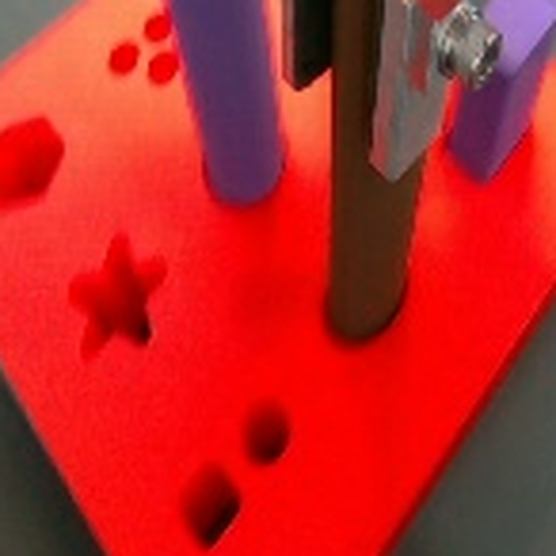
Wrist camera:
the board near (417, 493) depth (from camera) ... 20 centimeters.
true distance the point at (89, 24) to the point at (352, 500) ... 20 centimeters.
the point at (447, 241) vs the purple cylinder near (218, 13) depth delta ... 5 centimeters.
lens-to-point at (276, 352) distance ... 22 centimeters.
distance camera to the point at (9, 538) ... 22 centimeters.
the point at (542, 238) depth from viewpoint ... 22 centimeters.
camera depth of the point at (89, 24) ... 28 centimeters.
